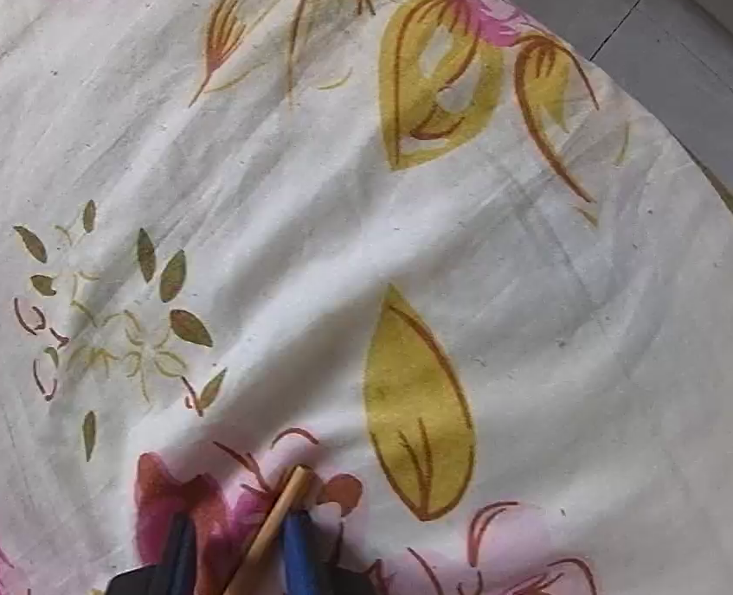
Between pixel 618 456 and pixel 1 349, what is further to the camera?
pixel 1 349

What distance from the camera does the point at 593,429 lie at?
0.365ft

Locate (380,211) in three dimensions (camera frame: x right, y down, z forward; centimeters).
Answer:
(0.4, -2.0, 12.4)

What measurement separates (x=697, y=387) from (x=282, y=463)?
0.337 feet

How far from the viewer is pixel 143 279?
0.429 ft

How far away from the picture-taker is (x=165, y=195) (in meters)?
0.132

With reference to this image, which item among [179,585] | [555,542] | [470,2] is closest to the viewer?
[179,585]

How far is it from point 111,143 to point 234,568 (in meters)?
0.123

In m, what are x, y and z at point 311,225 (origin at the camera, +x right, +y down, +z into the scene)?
(-0.012, -0.017, 0.126)

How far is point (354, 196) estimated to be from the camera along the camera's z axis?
4.93 inches

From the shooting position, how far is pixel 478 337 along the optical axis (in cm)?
11.7

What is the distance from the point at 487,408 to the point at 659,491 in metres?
0.048

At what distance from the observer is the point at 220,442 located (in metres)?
0.121

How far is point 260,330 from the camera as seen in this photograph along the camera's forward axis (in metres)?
0.124

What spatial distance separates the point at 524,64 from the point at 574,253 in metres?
0.050

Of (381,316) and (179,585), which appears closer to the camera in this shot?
(179,585)

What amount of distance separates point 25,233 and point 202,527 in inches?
4.09

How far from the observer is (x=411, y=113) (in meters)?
0.125

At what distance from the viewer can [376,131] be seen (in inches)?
4.96

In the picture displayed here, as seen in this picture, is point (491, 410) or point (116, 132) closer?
point (491, 410)

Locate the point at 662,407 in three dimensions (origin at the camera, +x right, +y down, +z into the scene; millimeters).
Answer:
(71, 21, 109)

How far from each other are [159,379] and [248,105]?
0.075 meters

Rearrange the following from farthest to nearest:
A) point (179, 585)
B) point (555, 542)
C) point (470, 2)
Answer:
point (470, 2) → point (555, 542) → point (179, 585)
